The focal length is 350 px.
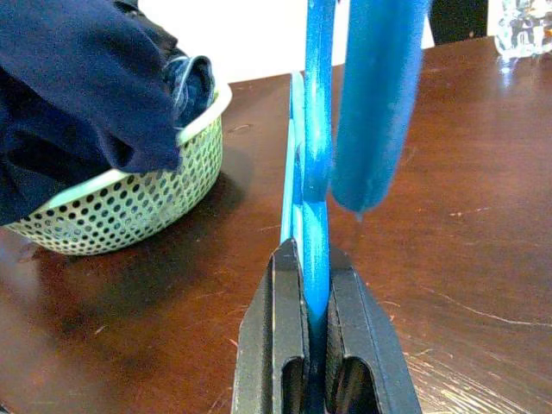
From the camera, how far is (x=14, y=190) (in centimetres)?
21.7

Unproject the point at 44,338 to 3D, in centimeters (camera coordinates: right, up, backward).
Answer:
(-17.5, -10.2, -26.4)

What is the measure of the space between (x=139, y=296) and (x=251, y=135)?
0.861 feet

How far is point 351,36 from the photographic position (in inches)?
2.34

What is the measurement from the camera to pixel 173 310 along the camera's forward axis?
0.801 feet

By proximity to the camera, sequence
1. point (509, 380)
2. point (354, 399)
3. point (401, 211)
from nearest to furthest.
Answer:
point (354, 399) → point (509, 380) → point (401, 211)

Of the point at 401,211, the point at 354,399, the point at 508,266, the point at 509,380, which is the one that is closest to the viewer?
the point at 354,399

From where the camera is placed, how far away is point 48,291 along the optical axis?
0.31m

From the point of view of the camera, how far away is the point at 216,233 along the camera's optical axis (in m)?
0.30

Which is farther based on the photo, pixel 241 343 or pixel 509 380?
pixel 509 380

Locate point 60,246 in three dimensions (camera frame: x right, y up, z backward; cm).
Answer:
(-17.2, -3.4, -27.9)

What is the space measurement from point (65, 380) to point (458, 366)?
23.1cm

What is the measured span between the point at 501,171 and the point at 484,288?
112mm

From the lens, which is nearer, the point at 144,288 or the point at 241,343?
the point at 241,343

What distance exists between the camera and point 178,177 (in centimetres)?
27.9

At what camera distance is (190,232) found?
12.35 inches

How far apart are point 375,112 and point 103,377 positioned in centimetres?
23.4

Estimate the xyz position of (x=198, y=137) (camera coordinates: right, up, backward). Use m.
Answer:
(-0.061, 0.053, -0.280)

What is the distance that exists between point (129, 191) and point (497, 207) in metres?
0.25

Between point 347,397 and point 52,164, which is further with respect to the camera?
point 52,164

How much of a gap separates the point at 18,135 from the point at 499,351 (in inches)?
11.06

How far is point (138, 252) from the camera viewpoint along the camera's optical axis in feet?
1.04

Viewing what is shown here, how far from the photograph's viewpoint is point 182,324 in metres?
0.23
